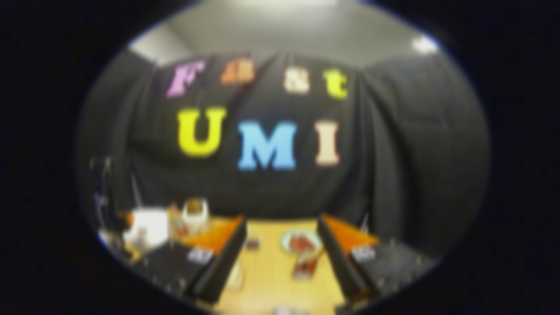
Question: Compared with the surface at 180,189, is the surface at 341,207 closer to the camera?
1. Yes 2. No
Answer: 2

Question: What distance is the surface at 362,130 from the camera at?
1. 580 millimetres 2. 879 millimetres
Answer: 2

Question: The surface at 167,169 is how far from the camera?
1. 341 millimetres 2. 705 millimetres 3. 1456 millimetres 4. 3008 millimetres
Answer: 2

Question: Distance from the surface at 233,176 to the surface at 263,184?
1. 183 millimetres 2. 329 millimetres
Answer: 1

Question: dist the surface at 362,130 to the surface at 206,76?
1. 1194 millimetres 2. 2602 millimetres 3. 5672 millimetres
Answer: 1

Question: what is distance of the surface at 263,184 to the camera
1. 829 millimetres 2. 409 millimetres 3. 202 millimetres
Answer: 1

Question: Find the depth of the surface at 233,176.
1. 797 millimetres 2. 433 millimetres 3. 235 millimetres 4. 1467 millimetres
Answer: 1

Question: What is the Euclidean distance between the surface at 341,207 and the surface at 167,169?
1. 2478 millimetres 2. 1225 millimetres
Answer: 2

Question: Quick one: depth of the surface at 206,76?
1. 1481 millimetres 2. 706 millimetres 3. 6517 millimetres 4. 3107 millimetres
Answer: 2

